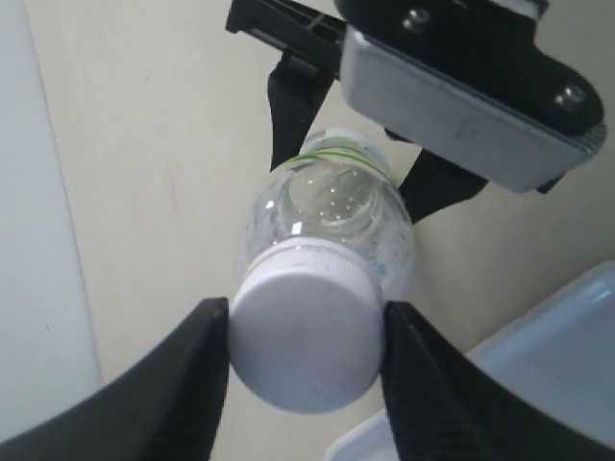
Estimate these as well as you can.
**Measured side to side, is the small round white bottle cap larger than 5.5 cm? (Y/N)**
N.

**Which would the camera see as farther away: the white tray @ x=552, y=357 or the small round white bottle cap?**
The white tray.

